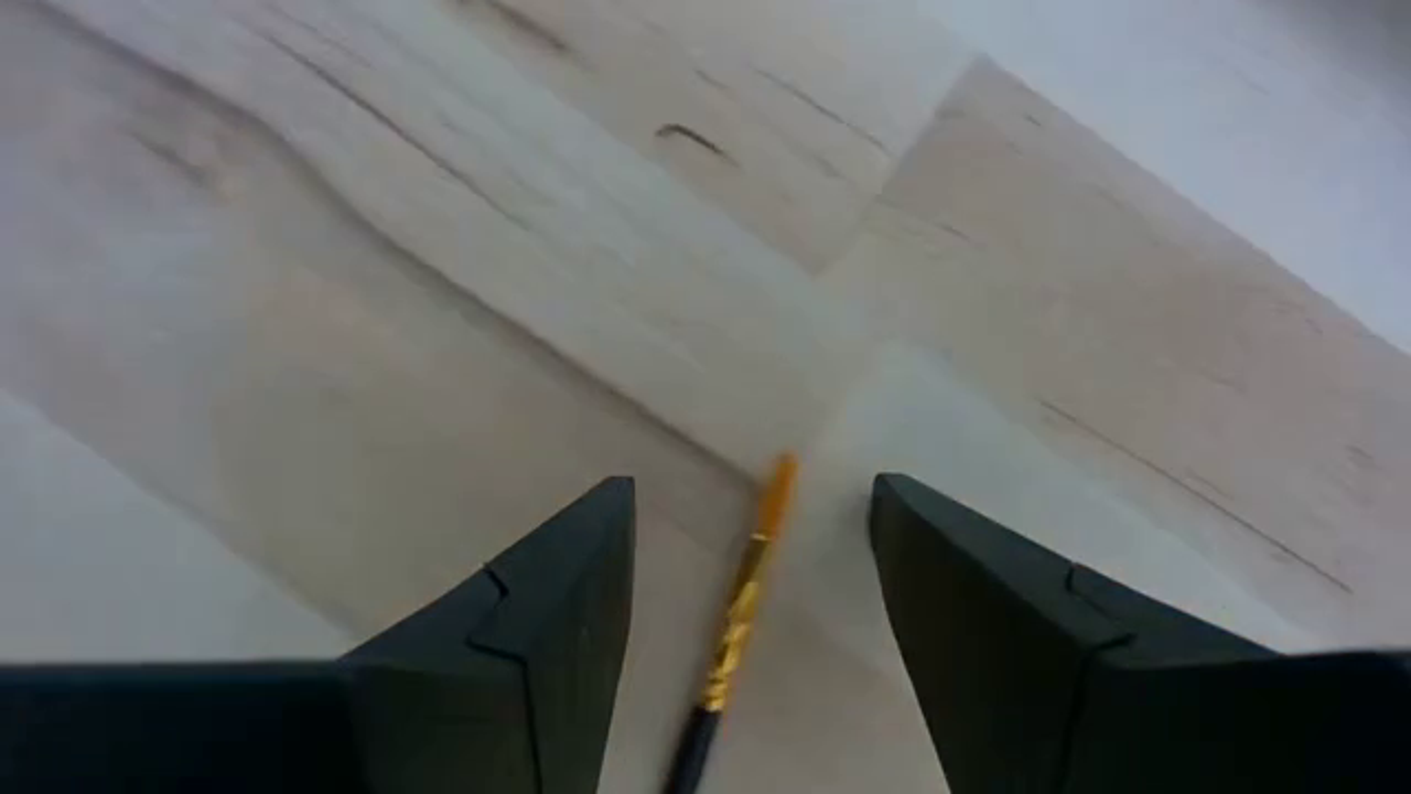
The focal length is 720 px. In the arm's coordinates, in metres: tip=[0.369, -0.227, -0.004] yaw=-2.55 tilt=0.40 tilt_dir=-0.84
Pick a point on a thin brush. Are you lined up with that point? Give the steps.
Thin brush: at (739, 618)
Where the gripper would land: (770, 512)
Error right in the image ~ -0.005 m
Error up in the image ~ -0.017 m
Image right, in the arm's axes = (cos(yaw), sin(yaw)) = (cos(-2.55), sin(-2.55)) = (-0.830, -0.558)
Image up, in the arm's axes = (-sin(yaw), cos(yaw)) = (0.558, -0.830)
Move = error right * image right + error up * image up = -0.005 * (-0.830, -0.558) + (-0.017) * (0.558, -0.830) = (-0.005, 0.017) m
Target = tip + move = (0.369, -0.227) + (-0.005, 0.017) = (0.364, -0.210) m
Length of the move = sqrt((-0.005)**2 + 0.017**2) = 0.018 m
Lined up (within 0.02 m)? 0.018 < 0.02, so yes
